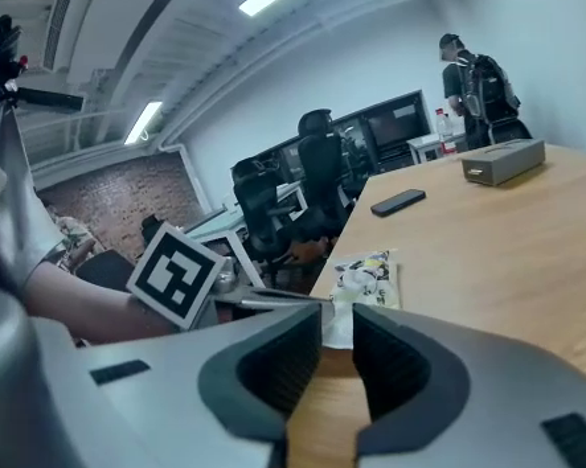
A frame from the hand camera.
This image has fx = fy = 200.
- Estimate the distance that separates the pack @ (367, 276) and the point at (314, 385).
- 0.13 metres.
